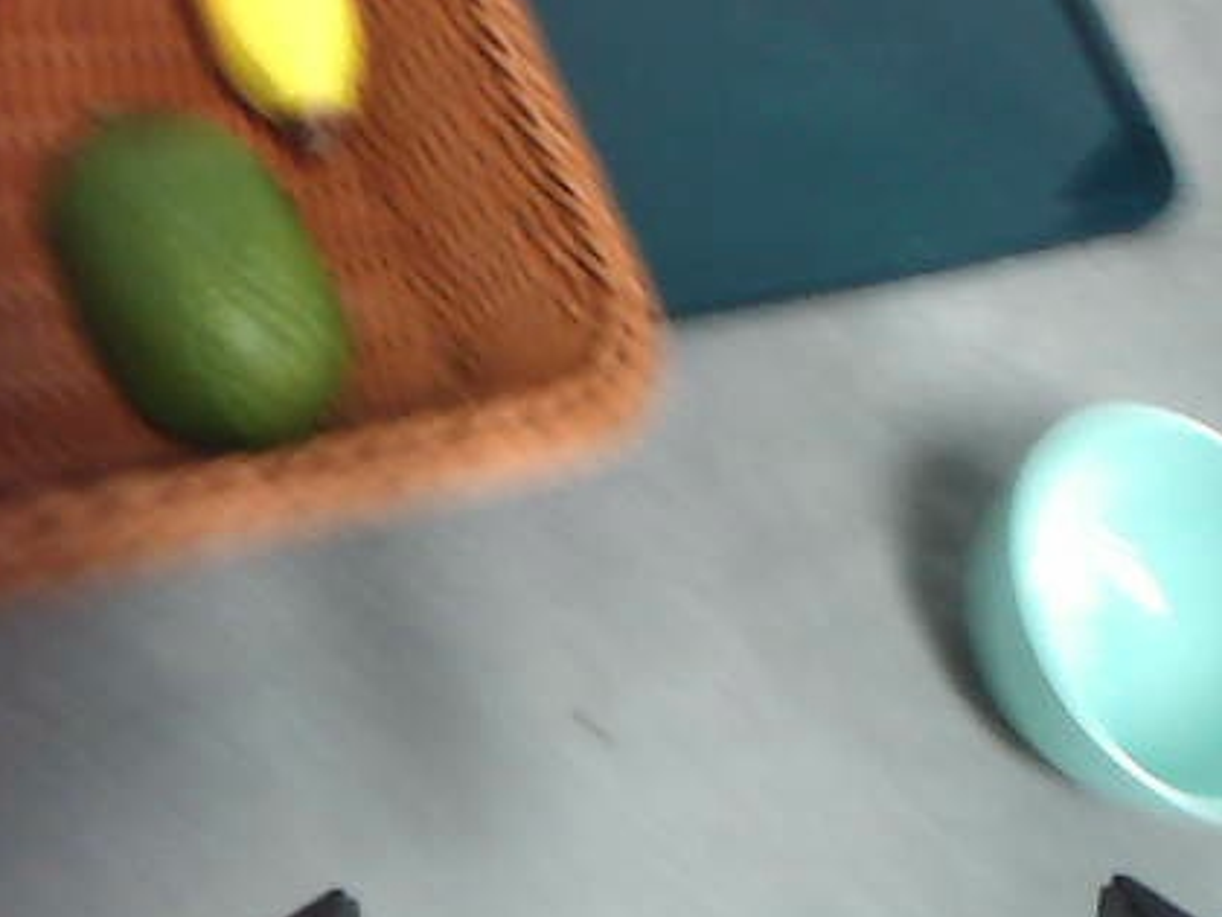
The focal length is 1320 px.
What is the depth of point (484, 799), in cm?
33.4
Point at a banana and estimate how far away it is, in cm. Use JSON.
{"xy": [272, 1], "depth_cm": 32.7}
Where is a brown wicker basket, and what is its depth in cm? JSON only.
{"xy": [568, 254], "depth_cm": 32.8}
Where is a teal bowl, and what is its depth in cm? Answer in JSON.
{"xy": [1173, 612], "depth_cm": 43.8}
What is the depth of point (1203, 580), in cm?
43.3
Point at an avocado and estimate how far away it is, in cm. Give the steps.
Position in the image: (205, 278)
Edges: (108, 116), (282, 442)
Apparent size = sqrt((282 - 108)^2 + (442 - 116)^2) = 370 px
Physical size ≈ 7.9 cm
Distance from the camera = focal length * physical size / apparent size = 1320 * 7.9 / 370 = 28.2 cm
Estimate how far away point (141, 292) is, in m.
0.276
